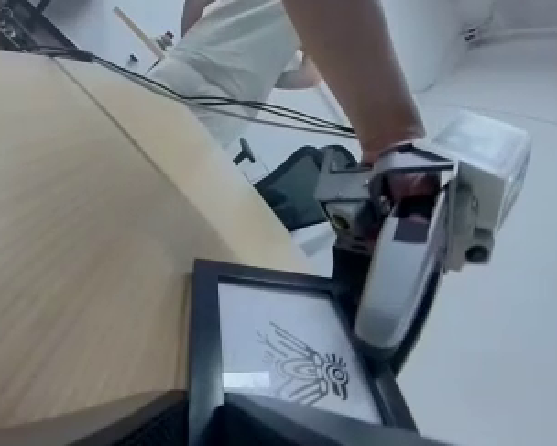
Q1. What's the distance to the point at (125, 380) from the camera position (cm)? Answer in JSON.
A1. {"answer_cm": 8.9}

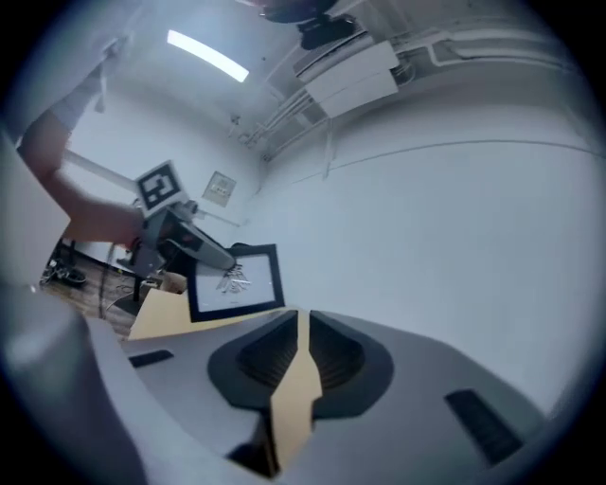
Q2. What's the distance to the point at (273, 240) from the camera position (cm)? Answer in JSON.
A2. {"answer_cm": 159.0}

